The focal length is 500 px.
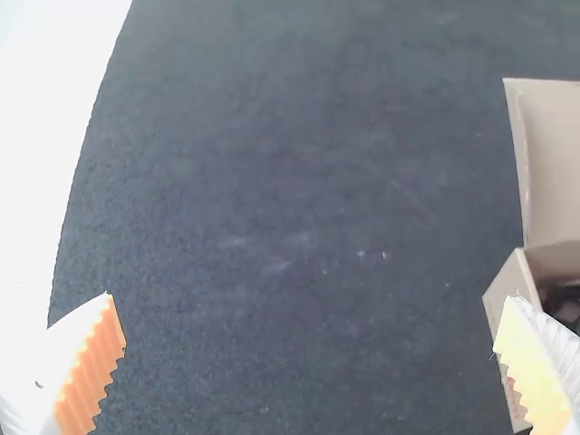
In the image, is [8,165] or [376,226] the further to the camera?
[8,165]

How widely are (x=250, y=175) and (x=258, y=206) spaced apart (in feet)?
0.125

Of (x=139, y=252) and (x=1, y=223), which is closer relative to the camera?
(x=139, y=252)

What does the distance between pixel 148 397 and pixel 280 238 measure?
7.18 inches

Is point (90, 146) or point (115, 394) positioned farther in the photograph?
point (90, 146)

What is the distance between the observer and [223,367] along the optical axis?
1.236 feet

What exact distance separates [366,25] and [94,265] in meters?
0.458

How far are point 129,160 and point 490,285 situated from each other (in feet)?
1.243

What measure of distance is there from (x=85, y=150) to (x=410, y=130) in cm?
35.9

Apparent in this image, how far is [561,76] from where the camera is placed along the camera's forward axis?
58.3 centimetres

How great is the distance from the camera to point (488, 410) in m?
0.354

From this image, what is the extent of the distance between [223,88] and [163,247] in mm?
215

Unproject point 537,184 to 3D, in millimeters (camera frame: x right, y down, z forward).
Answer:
(164, -31, 330)

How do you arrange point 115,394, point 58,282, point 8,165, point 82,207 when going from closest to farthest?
1. point 115,394
2. point 58,282
3. point 82,207
4. point 8,165

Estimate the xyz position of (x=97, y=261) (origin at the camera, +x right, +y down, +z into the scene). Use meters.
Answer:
(-0.200, 0.033, 0.427)

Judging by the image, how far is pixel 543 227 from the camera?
13.02 inches

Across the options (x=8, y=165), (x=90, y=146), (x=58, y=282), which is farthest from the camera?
(x=8, y=165)

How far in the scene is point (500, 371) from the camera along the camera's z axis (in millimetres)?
371

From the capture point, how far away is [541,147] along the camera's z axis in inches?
13.05

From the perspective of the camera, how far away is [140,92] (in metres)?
0.553

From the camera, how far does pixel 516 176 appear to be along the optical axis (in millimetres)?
483

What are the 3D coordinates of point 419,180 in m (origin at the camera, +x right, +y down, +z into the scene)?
(0.103, -0.044, 0.477)

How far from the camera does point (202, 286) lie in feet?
1.363
